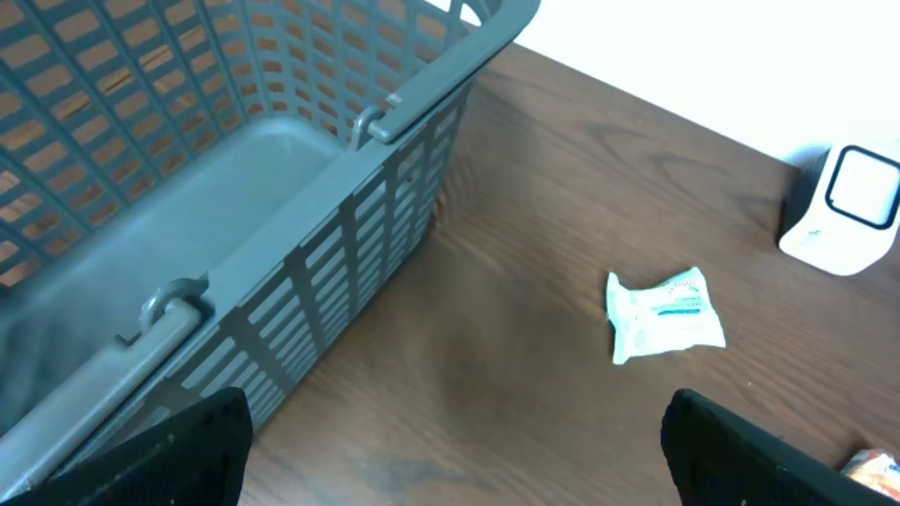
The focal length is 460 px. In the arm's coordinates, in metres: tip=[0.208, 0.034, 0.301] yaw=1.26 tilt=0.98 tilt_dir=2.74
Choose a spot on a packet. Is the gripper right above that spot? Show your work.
Packet: pixel (664, 316)
Where the gripper would land: (398, 488)
Offset right in the image ≈ 0.241 m
Offset up in the image ≈ 0.146 m
Image right, in the arm's axes = (cos(yaw), sin(yaw)) = (cos(1.26), sin(1.26)) = (0.306, 0.952)
Image up, in the arm's axes = (-sin(yaw), cos(yaw)) = (-0.952, 0.306)
Move = offset right × image right + offset up × image up = 0.241 × (0.306, 0.952) + 0.146 × (-0.952, 0.306) = (-0.065, 0.274) m
Target = tip + move = (0.208, 0.034) + (-0.065, 0.274) = (0.143, 0.308) m
Length of the move = √((-0.065)² + 0.274²) = 0.282 m
Lined up (within 0.02 m)? 0.282 ≥ 0.02, so no
